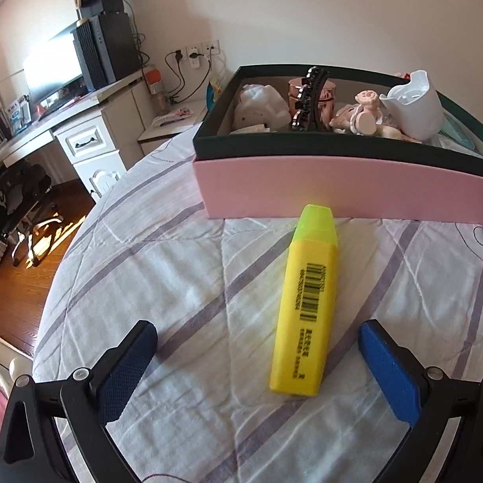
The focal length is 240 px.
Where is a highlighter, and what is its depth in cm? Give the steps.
Pixel: (306, 304)
Opposite edges: (280, 296), (335, 304)
Apparent span = sqrt((335 - 280)**2 + (304 - 296)**2) = 56 px
Physical span ~ 2.5 cm
Depth = focal length * physical span / apparent span = 240 * 2.5 / 56 = 10.7 cm
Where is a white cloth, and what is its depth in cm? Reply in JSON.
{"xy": [182, 292], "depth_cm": 12.6}
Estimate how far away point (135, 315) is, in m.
0.118
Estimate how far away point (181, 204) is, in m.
0.170
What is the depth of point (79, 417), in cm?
4.2
